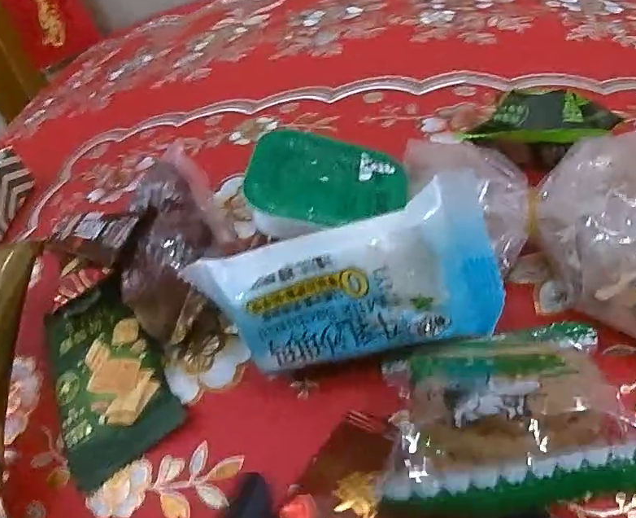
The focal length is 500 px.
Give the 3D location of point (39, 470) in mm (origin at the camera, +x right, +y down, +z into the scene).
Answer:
(-116, 78, 167)

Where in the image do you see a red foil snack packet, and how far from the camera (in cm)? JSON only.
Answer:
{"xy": [343, 512], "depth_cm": 9.5}

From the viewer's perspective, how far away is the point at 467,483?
0.281ft

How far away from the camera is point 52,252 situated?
263 mm

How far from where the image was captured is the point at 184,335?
0.592ft

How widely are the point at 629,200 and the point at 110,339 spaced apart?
0.191m

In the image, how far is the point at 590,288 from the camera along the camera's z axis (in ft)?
0.431

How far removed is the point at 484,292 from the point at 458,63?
0.197 metres

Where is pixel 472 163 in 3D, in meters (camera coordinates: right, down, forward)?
(0.051, -0.034, 0.164)

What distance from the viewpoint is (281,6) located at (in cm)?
43.7

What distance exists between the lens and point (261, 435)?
0.151 metres

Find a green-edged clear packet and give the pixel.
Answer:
(522, 423)

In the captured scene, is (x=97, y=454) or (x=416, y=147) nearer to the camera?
(x=97, y=454)

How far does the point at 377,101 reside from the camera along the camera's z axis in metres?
0.265

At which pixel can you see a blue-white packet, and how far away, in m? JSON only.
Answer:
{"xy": [359, 292], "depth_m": 0.132}

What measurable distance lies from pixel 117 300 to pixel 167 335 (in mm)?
38

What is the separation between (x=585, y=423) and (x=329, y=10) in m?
0.402

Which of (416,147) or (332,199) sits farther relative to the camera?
(416,147)

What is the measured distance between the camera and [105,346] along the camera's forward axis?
18.4 centimetres

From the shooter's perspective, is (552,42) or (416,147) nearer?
(416,147)
